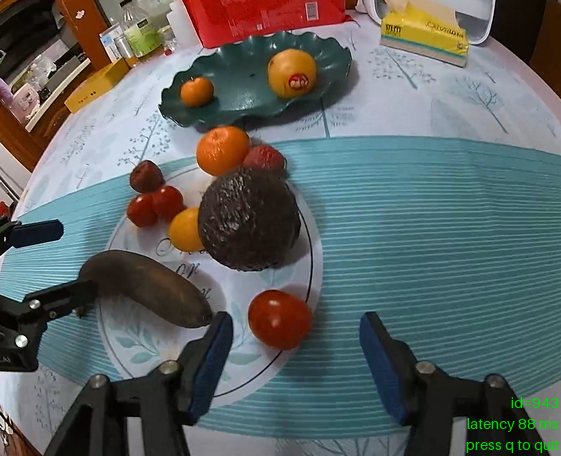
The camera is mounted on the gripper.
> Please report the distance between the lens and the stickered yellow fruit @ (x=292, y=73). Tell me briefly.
Close to 21.7cm.
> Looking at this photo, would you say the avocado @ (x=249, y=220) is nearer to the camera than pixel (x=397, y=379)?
No.
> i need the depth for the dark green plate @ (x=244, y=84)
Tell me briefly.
Estimated at 28.1cm.
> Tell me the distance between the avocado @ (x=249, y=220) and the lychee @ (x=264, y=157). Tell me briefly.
Straight line: 7.1cm.
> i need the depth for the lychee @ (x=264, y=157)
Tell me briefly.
Depth: 18.2cm.
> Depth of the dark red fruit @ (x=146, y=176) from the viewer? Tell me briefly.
About 20.9cm.
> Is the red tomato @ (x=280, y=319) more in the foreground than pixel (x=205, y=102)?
Yes.
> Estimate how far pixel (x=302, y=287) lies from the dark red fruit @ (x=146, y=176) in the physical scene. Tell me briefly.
Around 16.8cm.
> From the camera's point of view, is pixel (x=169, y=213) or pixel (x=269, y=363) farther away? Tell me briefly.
I'd go with pixel (x=169, y=213).
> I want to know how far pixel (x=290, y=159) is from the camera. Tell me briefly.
The camera is 21.1cm from pixel (x=290, y=159).
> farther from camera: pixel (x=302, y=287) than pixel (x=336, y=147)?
No.
